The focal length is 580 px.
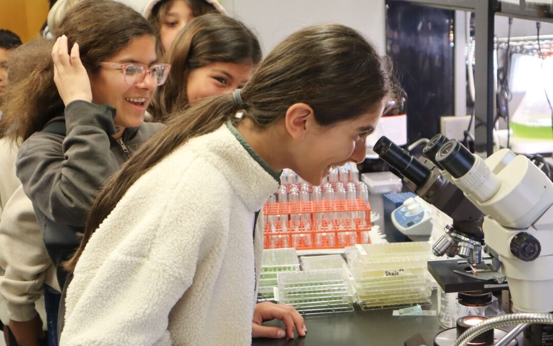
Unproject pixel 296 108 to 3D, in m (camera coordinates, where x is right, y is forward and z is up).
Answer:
(0.04, 1.02, 0.11)

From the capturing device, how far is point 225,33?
6.35 ft

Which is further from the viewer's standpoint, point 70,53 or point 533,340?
point 70,53

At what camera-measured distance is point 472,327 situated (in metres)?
0.92

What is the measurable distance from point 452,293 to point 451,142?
579mm

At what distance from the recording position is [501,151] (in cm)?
106

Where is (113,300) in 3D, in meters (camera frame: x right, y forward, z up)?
(-0.25, 0.89, -0.20)

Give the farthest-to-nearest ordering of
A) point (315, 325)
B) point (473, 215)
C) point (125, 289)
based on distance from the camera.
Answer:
point (315, 325) > point (473, 215) > point (125, 289)

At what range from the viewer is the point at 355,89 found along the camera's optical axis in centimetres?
103

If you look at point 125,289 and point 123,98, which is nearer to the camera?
point 125,289

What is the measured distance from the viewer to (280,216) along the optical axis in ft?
7.00

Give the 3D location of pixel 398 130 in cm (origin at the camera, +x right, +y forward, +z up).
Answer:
(73, 346, 25)

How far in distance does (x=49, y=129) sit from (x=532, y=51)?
2182 millimetres

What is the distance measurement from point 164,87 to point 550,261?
141 centimetres

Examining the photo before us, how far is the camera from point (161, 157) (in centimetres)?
102

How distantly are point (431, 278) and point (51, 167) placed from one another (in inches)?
40.9

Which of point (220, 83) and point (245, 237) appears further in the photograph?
point (220, 83)

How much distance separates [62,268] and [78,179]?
223 millimetres

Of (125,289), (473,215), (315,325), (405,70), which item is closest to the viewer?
(125,289)

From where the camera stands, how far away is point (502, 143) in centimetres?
320

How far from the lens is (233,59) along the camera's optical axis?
1.92 m

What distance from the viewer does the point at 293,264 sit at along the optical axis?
1.75 meters

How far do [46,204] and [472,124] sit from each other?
2.72m
